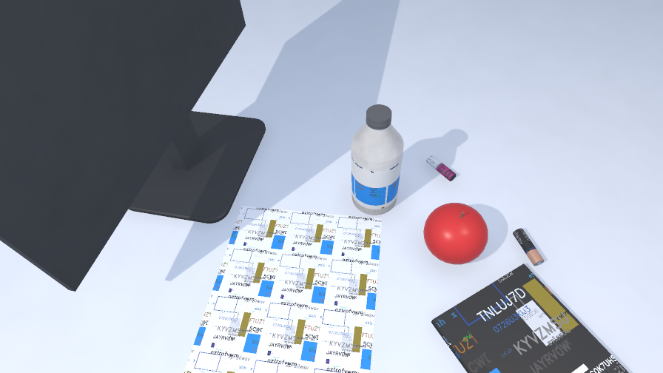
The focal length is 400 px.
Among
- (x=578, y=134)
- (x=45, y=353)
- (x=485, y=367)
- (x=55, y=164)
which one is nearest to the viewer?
(x=55, y=164)

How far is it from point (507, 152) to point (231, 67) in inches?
21.67

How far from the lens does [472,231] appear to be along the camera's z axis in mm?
471

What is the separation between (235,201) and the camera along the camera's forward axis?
0.602m

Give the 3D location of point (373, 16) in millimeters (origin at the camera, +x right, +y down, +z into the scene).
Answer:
(96, -388, 909)

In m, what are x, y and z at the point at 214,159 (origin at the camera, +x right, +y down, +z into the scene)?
(-0.189, -0.044, 0.644)

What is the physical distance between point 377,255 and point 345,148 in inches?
8.01

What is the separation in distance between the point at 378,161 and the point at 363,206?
100mm

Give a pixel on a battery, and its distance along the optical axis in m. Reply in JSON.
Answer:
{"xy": [441, 168], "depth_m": 0.605}

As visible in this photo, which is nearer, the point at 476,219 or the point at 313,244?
the point at 476,219

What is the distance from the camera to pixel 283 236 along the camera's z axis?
55.9 centimetres

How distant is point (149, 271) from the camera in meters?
0.536

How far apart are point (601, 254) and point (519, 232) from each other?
10.6 centimetres

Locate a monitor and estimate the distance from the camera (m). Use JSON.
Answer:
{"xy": [112, 122], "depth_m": 0.443}

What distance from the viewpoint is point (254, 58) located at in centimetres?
83.0

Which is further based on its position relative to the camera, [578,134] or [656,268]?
[578,134]

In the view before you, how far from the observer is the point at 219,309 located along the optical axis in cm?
49.8

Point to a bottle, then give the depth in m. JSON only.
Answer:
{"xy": [376, 162], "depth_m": 0.484}

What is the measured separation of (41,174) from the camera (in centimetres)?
36.5

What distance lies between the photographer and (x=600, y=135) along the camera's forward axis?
64.8 cm
